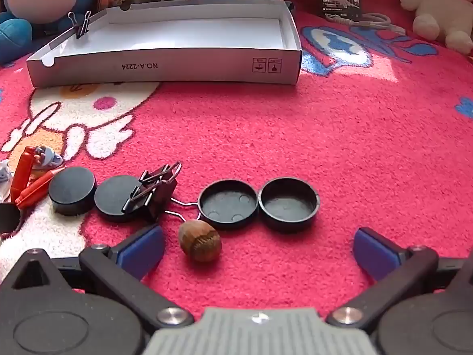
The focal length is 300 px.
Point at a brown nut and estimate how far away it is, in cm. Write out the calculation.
Position in the image: (199, 240)
Edge pixels: (178, 241), (221, 241)
Apparent size = 221 − 178 = 43 px
Physical size ≈ 2.1 cm
Distance = focal length × physical size ÷ apparent size = 300 × 2.1 ÷ 43 = 14.7 cm
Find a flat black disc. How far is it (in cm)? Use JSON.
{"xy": [116, 197], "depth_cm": 16.2}
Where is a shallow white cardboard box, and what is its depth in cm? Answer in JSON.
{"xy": [168, 66], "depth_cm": 26.4}
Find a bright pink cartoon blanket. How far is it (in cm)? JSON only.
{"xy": [345, 142], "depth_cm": 21.8}
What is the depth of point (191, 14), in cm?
43.3
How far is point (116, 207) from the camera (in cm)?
15.7
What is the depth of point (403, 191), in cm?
18.1
